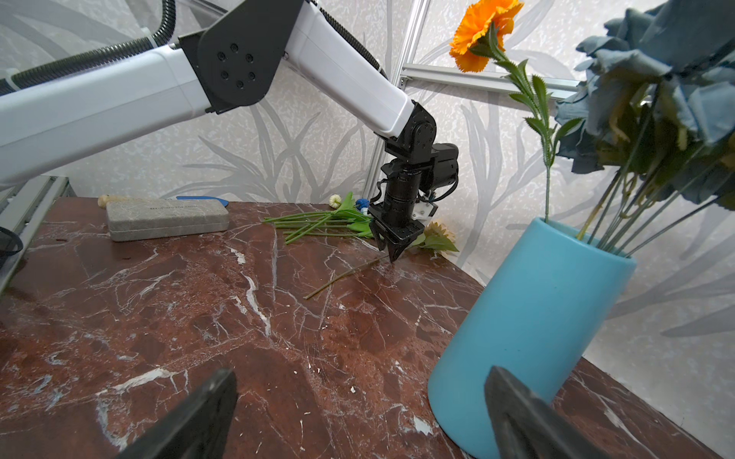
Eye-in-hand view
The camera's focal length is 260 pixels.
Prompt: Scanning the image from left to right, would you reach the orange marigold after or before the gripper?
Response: after

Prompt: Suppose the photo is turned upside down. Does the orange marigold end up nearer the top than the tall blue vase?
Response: no

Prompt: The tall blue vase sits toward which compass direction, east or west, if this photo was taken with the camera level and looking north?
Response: east

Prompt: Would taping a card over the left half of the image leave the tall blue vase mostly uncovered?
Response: yes

